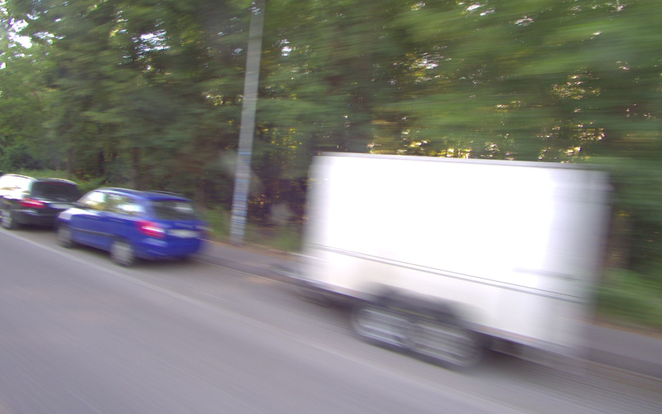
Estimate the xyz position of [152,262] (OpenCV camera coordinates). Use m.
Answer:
(-3.97, 1.19, 8.16)

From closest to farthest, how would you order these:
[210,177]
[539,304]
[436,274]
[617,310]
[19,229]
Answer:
[539,304]
[436,274]
[617,310]
[19,229]
[210,177]

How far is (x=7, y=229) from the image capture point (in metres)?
10.1

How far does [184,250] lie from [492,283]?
5.87m

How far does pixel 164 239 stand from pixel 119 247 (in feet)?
3.30

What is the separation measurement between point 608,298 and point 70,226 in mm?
11422

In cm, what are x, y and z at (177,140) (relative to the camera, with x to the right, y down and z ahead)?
(-543, -226, 1312)

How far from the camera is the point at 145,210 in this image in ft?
23.8

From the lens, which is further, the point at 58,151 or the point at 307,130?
the point at 58,151

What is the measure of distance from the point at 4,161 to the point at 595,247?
3273 cm

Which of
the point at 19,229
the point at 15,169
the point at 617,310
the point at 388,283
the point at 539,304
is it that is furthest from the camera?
the point at 15,169

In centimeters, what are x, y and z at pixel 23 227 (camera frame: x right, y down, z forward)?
(-920, 60, 1091)

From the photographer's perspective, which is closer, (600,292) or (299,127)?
(600,292)

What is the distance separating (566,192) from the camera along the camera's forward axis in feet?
12.8

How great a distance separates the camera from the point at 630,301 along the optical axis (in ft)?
23.0

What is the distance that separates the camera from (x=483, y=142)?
20.6 feet

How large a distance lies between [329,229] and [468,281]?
1983mm

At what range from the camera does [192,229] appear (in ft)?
25.4

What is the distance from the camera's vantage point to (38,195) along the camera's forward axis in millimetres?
10049

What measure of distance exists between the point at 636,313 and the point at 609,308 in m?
0.40

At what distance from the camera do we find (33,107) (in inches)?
735

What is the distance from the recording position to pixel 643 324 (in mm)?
6681

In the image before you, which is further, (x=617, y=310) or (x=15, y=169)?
(x=15, y=169)
